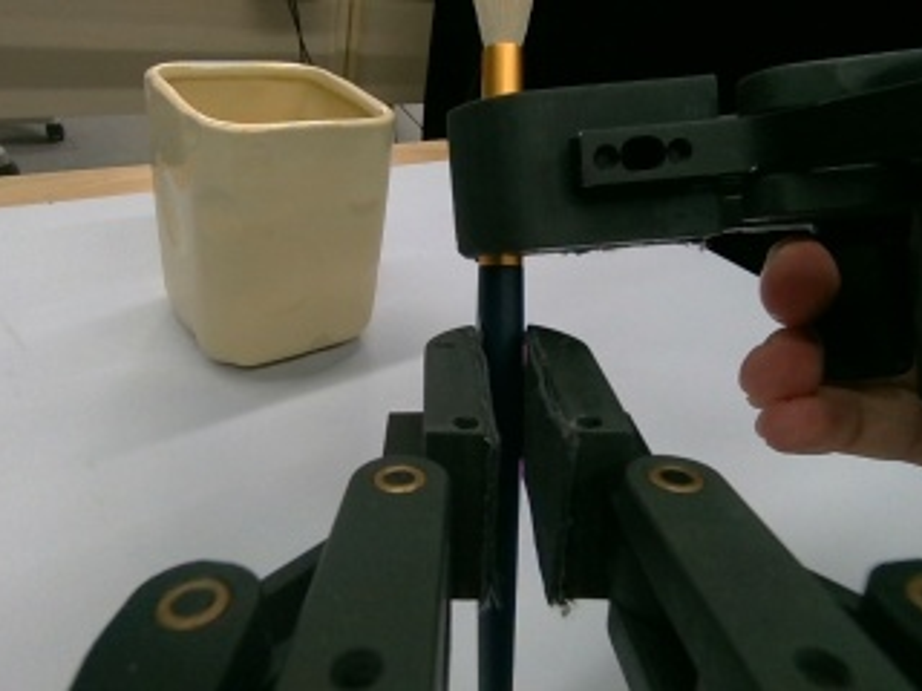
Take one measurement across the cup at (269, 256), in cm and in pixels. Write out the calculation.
Real size ~ 13.2 cm
Edge pixels: (269, 64), (269, 361)
Size in the image = 361 - 64 = 297 px
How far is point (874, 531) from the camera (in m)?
0.256
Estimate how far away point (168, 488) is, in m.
0.218
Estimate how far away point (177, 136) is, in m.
0.219
